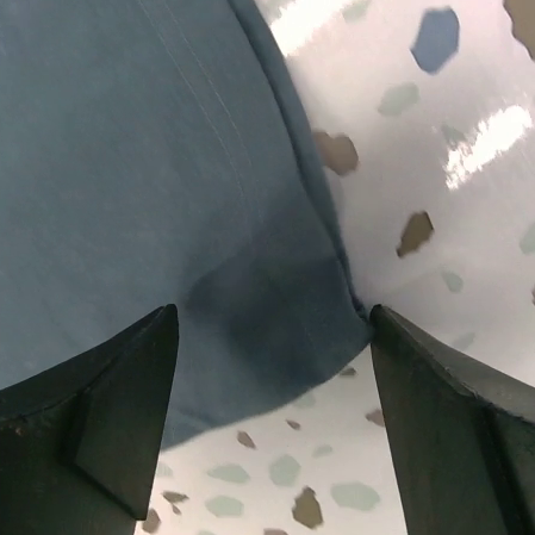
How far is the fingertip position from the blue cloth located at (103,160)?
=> 7.3 centimeters.
